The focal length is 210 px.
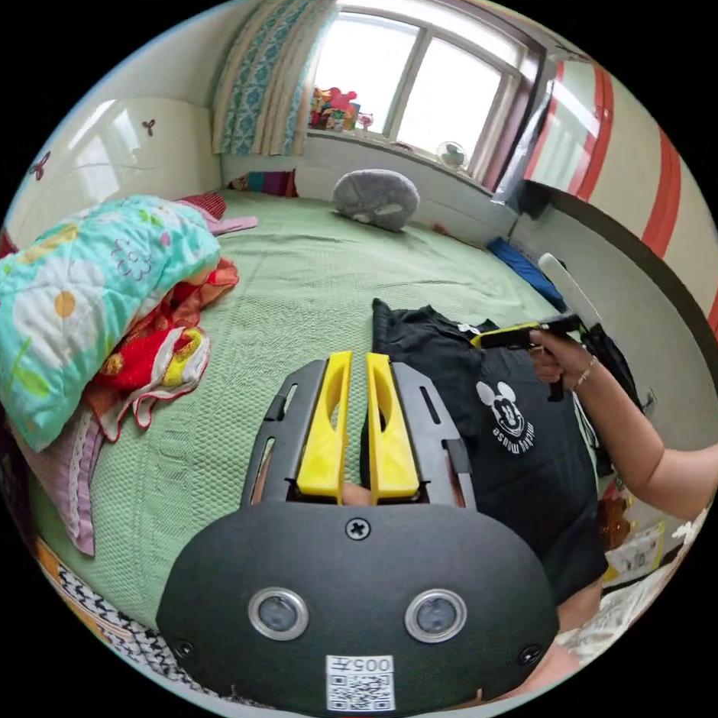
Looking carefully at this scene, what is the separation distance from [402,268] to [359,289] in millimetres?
249

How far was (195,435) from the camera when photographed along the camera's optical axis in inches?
8.40

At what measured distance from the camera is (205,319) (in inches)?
13.41

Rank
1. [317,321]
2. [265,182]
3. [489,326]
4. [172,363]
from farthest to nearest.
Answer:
[265,182] > [489,326] > [317,321] > [172,363]

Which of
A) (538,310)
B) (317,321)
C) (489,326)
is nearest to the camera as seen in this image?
(317,321)

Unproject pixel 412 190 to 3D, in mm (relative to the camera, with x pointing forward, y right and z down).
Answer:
(877, 266, -850)

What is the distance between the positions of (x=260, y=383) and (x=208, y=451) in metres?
0.116

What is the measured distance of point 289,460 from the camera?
67 millimetres

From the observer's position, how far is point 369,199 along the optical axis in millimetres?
916

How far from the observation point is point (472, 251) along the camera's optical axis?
1265mm

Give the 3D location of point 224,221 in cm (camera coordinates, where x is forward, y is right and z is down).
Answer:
(63.1, -50.8, -52.3)

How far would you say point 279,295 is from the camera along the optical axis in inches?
16.85

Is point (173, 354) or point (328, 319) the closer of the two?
point (173, 354)

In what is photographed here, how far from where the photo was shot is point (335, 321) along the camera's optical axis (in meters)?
0.405

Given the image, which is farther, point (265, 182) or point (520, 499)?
point (265, 182)

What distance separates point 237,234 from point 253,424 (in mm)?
682

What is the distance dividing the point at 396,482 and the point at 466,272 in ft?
3.421

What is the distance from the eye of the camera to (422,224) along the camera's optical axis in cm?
141.3

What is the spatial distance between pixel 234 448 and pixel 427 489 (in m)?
0.242

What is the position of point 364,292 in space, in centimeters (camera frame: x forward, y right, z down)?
(49.4, 1.3, -15.5)

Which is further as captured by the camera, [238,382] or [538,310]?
[538,310]

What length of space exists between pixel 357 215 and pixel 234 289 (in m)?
0.864

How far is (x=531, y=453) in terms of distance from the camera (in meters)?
0.316
